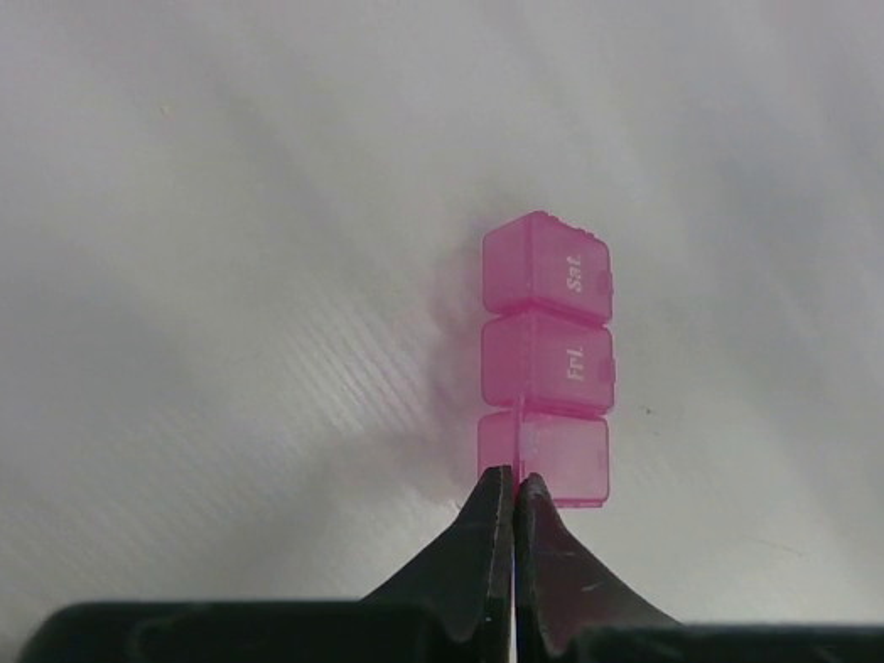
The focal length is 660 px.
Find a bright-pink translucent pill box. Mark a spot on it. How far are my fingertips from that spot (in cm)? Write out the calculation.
Where the fingertips would meet: at (512, 491), depth ≈ 14.9 cm
Bright-pink translucent pill box: at (542, 262), depth ≈ 18.7 cm
Ahead = object depth - fingertip depth = 18.7 - 14.9 = 3.8 cm
Right of the fingertips ≈ 0.9 cm
Down from the fingertips ≈ -6.0 cm
Straight-line distance = √(ahead² + right² + down²) = √(3.8² + 0.9² + (-6.0)²) = 7.2 cm
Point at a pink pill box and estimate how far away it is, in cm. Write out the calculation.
Position in the image: (545, 353)
Edge pixels: (481, 357), (613, 361)
Size in the image = √((613 - 481)² + (361 - 357)²) = 132 px
True size ≈ 4.0 cm
Distance = focal length × true size / size in the image = 660 × 4.0 / 132 = 20.0 cm
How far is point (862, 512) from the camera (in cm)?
32.1
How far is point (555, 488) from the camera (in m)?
0.19
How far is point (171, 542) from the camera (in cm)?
16.1
